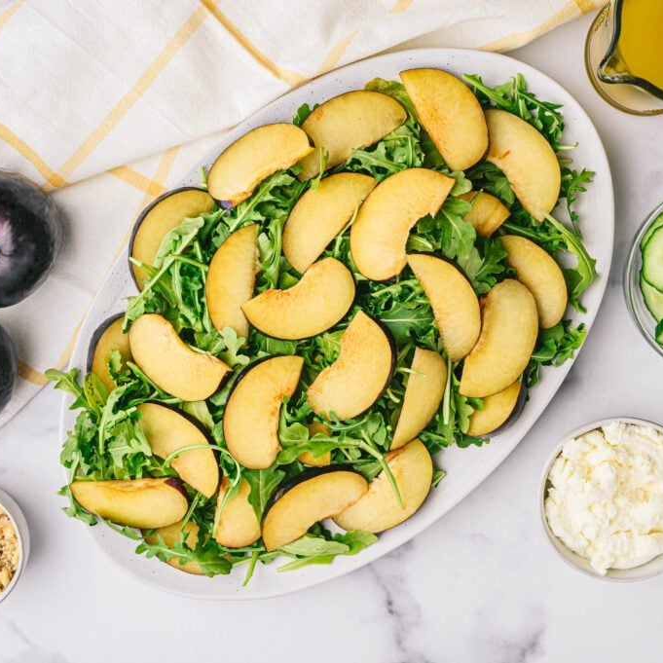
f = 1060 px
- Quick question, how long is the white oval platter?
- 0.305m
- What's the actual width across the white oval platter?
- 0.207m
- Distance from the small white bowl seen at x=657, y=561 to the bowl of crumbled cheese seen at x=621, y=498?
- 0.040m
